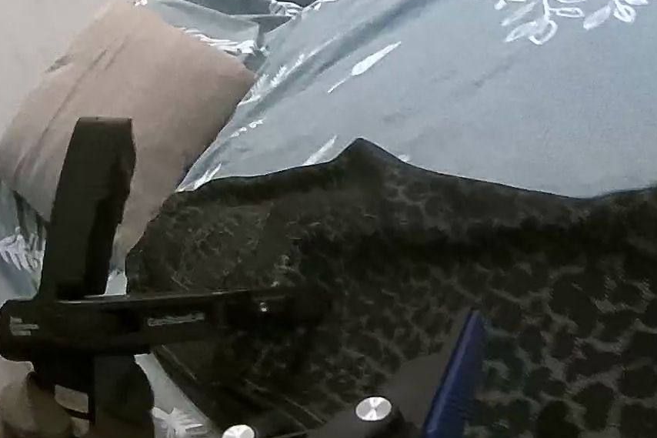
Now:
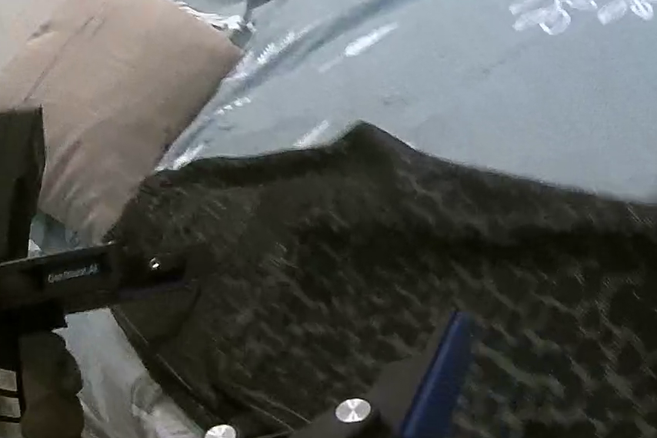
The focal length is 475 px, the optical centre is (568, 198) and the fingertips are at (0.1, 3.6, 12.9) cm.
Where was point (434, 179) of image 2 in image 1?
[420, 189]
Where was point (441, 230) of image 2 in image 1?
[414, 235]
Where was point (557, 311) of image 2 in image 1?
[507, 302]
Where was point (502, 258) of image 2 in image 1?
[467, 257]
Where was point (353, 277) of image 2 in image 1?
[349, 282]
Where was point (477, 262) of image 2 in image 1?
[447, 262]
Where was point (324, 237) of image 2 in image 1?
[322, 246]
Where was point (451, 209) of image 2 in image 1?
[431, 216]
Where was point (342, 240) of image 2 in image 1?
[337, 249]
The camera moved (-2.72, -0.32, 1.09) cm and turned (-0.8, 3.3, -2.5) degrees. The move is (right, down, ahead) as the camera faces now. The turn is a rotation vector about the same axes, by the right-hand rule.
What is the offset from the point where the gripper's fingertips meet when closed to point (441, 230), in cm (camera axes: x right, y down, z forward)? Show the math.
Match in image 1: (414, 235)
Lens distortion: small
Corrected for the turn = (414, 235) rotated by (0.8, -3.3, 2.5) degrees = (382, 222)
Disparity in x = 382 − 441 = -59 px
Pixels from centre = 382 − 568 = -186 px
Depth = (focal length × move right − pixels from centre × move ahead) / disparity = (475 × (-2.72) − (-186) × 1.09) / (-59) = (-1292 − (-202.74)) / (-59) = -1089.26 / (-59) = 18.5 cm
Right of the camera ≈ -5.1 cm
Down from the camera ≈ 1.3 cm
Offset = (right, down, depth) − fingertips = (-5.1, 1.3, 18.5) − (0.1, 3.6, 12.9) = (-5.2, -2.3, 5.6) cm
Between the fingers? no
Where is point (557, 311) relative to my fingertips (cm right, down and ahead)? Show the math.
Match in image 1: (507, 302)
Lens distortion: small
Corrected for the turn = (507, 302) rotated by (0.8, -3.3, 2.5) degrees = (475, 293)
Disparity in x = 475 − 557 = -82 px
Pixels from centre = 475 − 568 = -93 px
Depth = (focal length × move right − pixels from centre × move ahead) / disparity = (475 × (-2.72) − (-93) × 1.09) / (-82) = (-1292 − (-101.37)) / (-82) = -1190.63 / (-82) = 14.5 cm
Right of the camera = (x − centre x) × depth / focal length = (557 − 568) × 14.5 / 475 = -0.3 cm
Down from the camera = (y − centre y) × depth / focal length = (311 − 198) × 14.5 / 475 = 3.4 cm
Offset = (right, down, depth) − fingertips = (-0.3, 3.4, 14.5) − (0.1, 3.6, 12.9) = (-0.4, -0.2, 1.6) cm
Between the fingers? no
